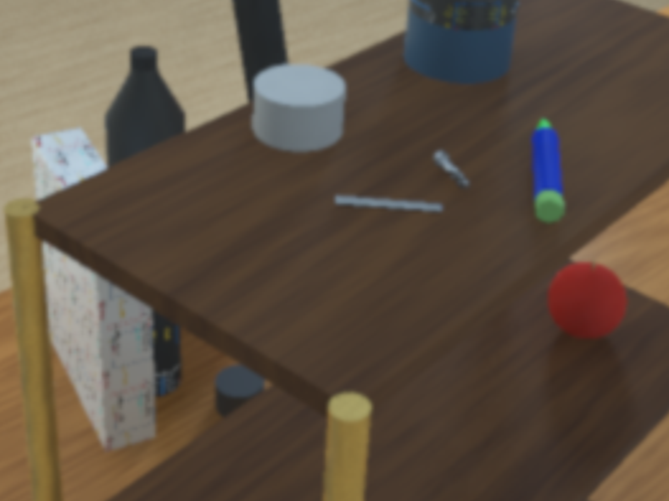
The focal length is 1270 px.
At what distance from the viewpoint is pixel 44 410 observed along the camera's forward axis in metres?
0.781

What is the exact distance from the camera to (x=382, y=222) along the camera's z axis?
2.338 feet

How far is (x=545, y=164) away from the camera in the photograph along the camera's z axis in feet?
2.439

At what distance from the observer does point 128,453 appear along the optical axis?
130.5cm

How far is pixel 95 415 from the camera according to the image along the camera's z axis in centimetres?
131.6

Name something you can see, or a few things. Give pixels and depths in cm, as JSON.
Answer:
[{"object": "marker", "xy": [548, 174], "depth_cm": 73.3}, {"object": "cap", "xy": [298, 108], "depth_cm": 75.6}]

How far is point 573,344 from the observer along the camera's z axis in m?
1.042

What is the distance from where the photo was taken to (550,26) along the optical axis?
94.5 cm

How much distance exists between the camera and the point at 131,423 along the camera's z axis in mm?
1300
